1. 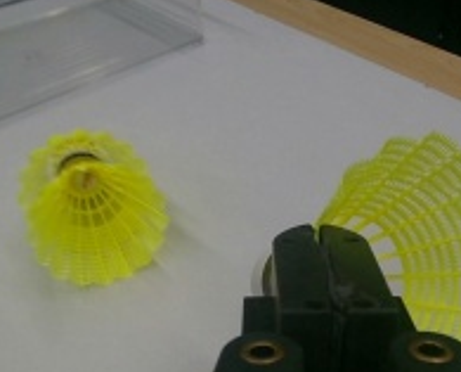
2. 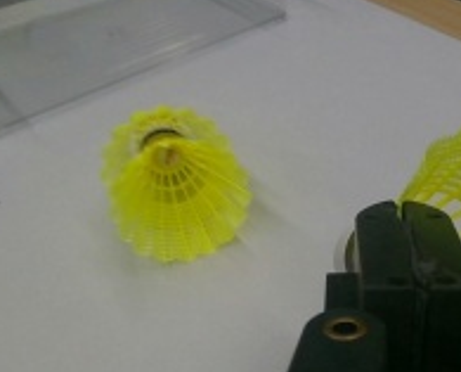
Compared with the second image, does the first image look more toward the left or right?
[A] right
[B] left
[A] right
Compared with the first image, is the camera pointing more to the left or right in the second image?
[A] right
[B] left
[B] left
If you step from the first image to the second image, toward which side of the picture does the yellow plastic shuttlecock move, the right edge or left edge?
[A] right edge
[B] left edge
[A] right edge
